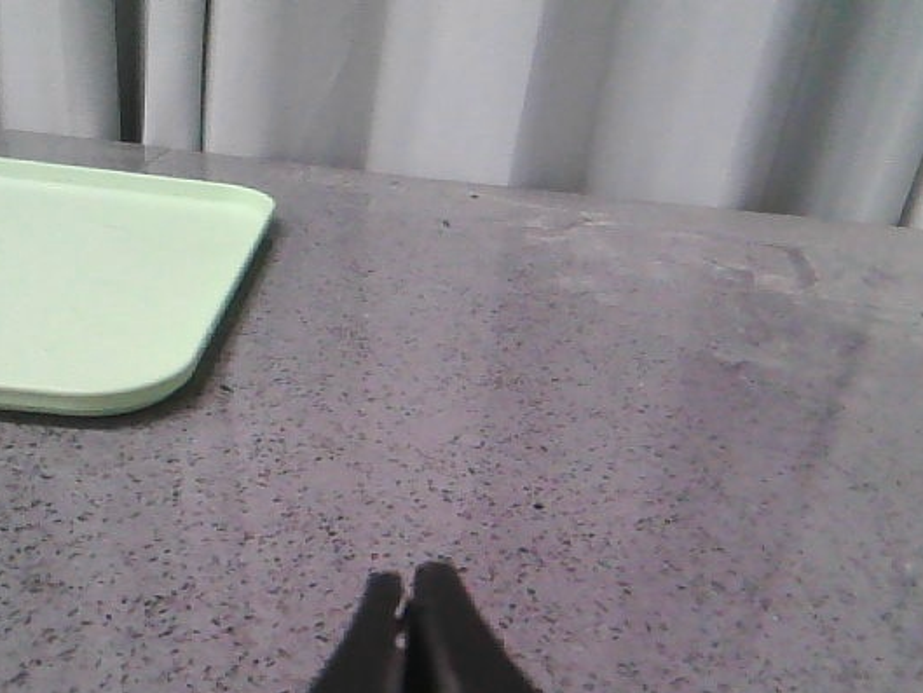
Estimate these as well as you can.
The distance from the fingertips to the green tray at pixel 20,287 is 0.322 metres.
